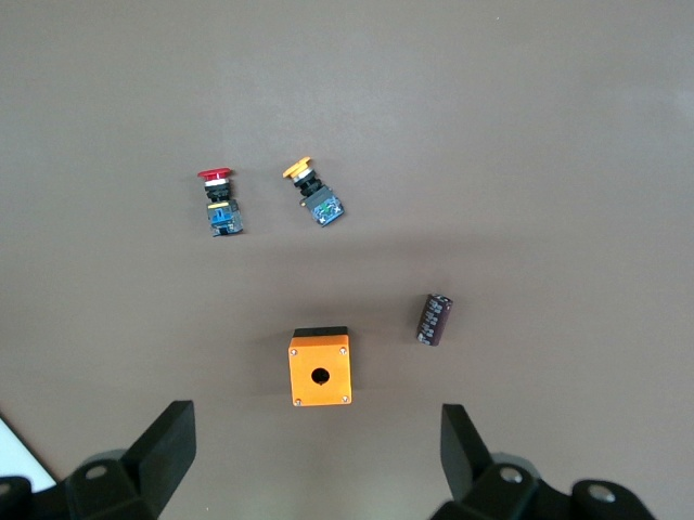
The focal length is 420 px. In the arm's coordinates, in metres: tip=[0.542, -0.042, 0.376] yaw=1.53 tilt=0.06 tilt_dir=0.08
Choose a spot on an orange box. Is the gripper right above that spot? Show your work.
Orange box: pixel (319, 351)
Spot straight below the gripper: (336, 256)
Gap right in the picture: about -0.021 m
Gap up in the picture: about -0.106 m
Picture right, in the arm's axes = (cos(yaw), sin(yaw)) = (cos(1.53), sin(1.53)) = (0.041, 0.999)
Picture up, in the arm's axes = (-sin(yaw), cos(yaw)) = (-0.999, 0.041)
Move = gap right * picture right + gap up * picture up = -0.021 * (0.041, 0.999) + (-0.106) * (-0.999, 0.041) = (0.105, -0.025) m
Goal = tip + move = (0.542, -0.042) + (0.105, -0.025) = (0.647, -0.067) m
Length of the move = sqrt(0.105^2 + (-0.025)^2) = 0.108 m
Lined up (within 0.02 m)? 0.108 >= 0.02, so no
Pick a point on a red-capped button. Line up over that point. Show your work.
Red-capped button: pixel (222, 172)
Spot straight below the gripper: (336, 256)
Gap right in the picture: about -0.132 m
Gap up in the picture: about 0.105 m
Picture right, in the arm's axes = (cos(yaw), sin(yaw)) = (cos(1.53), sin(1.53)) = (0.041, 0.999)
Picture up, in the arm's axes = (-sin(yaw), cos(yaw)) = (-0.999, 0.041)
Move = gap right * picture right + gap up * picture up = -0.132 * (0.041, 0.999) + 0.105 * (-0.999, 0.041) = (-0.110, -0.128) m
Goal = tip + move = (0.542, -0.042) + (-0.110, -0.128) = (0.432, -0.170) m
Length of the move = sqrt((-0.110)^2 + (-0.128)^2) = 0.169 m
Already lined up (within 0.02 m)? 0.169 >= 0.02, so no
